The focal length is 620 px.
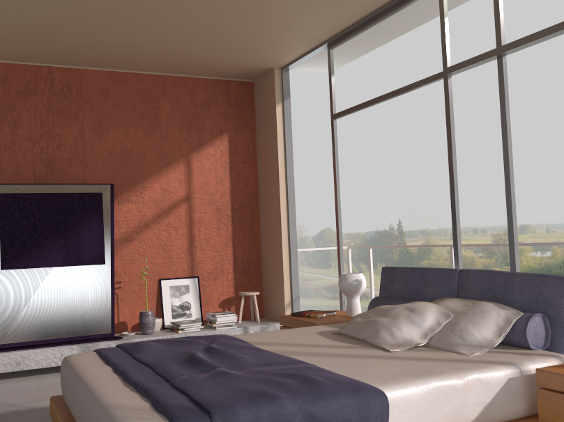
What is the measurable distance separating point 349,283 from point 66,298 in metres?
2.90

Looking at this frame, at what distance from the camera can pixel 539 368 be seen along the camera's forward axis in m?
2.81

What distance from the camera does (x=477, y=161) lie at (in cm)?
2273

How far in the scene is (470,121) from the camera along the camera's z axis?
22847mm

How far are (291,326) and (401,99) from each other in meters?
19.7

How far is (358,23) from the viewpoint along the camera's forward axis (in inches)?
222

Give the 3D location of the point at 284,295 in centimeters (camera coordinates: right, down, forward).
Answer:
(2, 95, 692)

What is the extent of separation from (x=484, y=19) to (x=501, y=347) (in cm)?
2197

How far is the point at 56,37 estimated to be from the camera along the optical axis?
18.6 ft

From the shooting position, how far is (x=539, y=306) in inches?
132

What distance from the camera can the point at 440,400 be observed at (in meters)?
2.67

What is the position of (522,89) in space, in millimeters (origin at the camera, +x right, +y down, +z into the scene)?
(8695, -4400, 22461)

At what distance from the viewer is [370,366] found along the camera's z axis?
2.96 meters

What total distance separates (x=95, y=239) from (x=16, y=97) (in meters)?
1.70

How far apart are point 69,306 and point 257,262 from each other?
2.30m

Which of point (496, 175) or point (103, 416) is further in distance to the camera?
point (496, 175)

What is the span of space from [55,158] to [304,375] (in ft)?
15.6

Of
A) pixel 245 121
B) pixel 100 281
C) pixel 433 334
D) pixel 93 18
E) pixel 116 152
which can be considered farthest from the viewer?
pixel 245 121

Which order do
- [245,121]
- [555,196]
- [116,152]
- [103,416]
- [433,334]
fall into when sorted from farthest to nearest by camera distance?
1. [555,196]
2. [245,121]
3. [116,152]
4. [433,334]
5. [103,416]

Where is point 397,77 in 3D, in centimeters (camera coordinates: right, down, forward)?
(437, -507, 2352)

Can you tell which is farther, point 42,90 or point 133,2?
point 42,90

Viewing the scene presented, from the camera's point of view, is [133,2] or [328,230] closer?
[133,2]

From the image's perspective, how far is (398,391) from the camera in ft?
8.51
